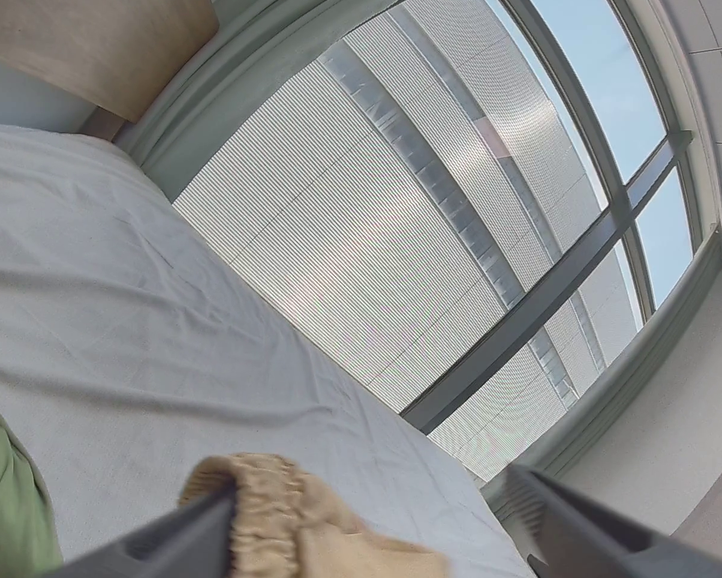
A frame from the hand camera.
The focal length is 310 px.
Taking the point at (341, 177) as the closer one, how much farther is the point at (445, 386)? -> 12.3 in.
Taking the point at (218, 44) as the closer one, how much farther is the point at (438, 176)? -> 17.0 in.
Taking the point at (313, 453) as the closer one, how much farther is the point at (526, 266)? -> 35.4 in.
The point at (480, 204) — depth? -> 49.1 in.
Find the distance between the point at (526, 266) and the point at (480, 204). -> 16.4 in.
